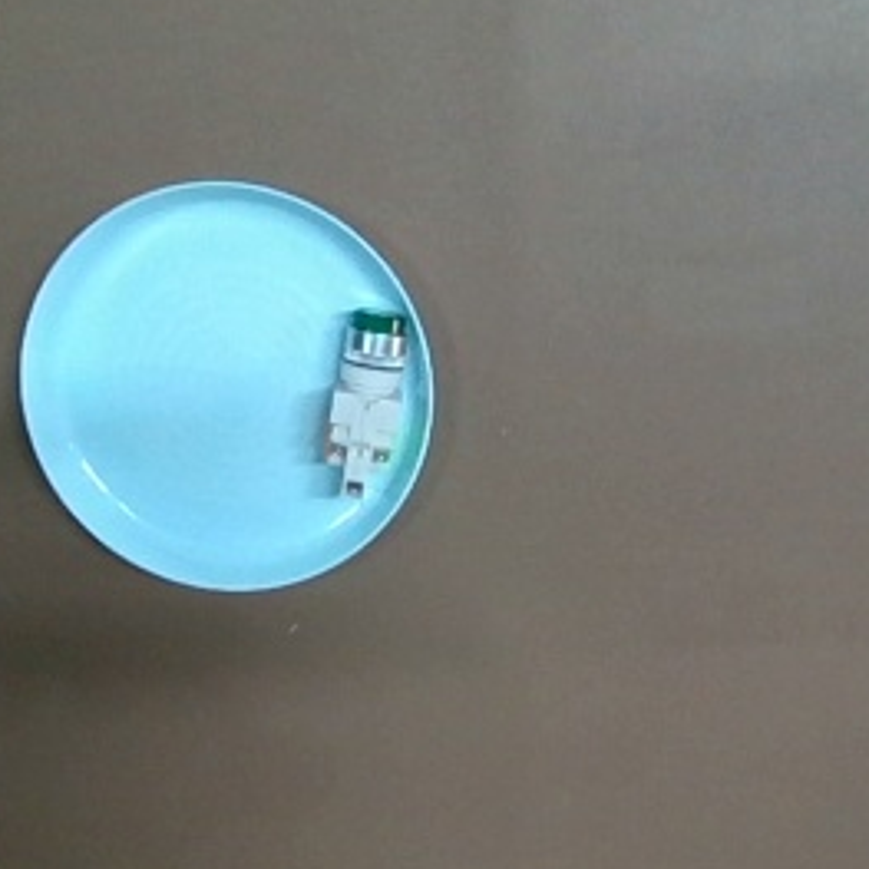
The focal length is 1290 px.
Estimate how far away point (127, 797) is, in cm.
65.5
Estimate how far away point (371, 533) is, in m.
0.590
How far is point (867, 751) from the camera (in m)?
0.640
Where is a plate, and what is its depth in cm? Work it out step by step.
Location: (183, 328)
Opposite edges: (21, 386), (431, 386)
Size in pixels = 431 − 21 = 410 px
Physical size ≈ 18.5 cm
Distance from the camera = focal length × physical size ÷ size in pixels = 1290 × 18.5 ÷ 410 = 58.2 cm
